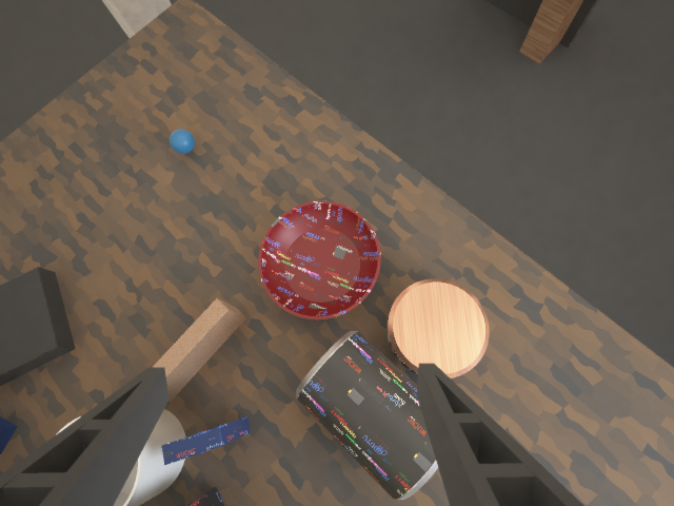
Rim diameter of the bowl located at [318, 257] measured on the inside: 4.3 in
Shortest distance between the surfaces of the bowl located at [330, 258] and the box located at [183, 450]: 3.9 in
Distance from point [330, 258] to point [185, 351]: 6.1 in
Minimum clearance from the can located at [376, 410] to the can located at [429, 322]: 0.3 in
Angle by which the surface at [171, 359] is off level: 1 degree
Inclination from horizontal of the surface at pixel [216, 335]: 90 degrees
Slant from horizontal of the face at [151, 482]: 89 degrees
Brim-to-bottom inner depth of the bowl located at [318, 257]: 0.9 in
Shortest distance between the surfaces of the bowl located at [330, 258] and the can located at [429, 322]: 0.9 in
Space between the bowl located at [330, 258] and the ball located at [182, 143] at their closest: 5.6 in
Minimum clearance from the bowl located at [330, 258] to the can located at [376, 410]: 0.7 in
